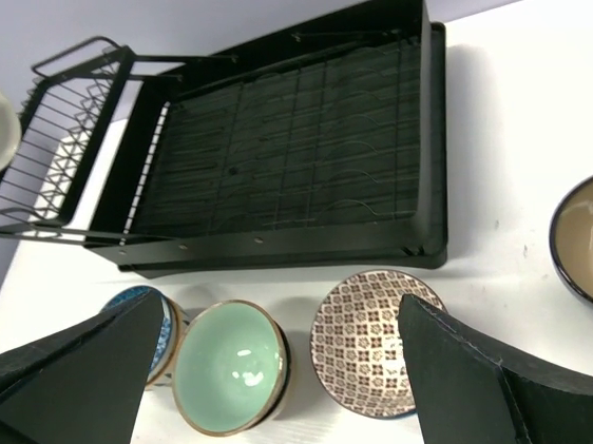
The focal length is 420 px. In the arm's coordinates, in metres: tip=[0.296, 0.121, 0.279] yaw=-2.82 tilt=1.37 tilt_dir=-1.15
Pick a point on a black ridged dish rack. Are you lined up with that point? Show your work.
Black ridged dish rack: pixel (284, 142)
Going straight down, the gripper lands at: (428, 398)
Error right in the picture ≈ -0.130 m
Error up in the picture ≈ 0.317 m
Picture right, in the arm's axes = (cos(yaw), sin(yaw)) = (cos(-2.82), sin(-2.82)) = (-0.949, -0.316)
Picture up, in the arm's axes = (-sin(yaw), cos(yaw)) = (0.316, -0.949)
Move = error right * picture right + error up * picture up = -0.130 * (-0.949, -0.316) + 0.317 * (0.316, -0.949) = (0.224, -0.260) m
New position = tip + move = (0.296, 0.121) + (0.224, -0.260) = (0.520, -0.139) m
Distance to move = sqrt(0.224^2 + (-0.260)^2) = 0.343 m
Lined up (within 0.02 m)? 0.343 >= 0.02, so no
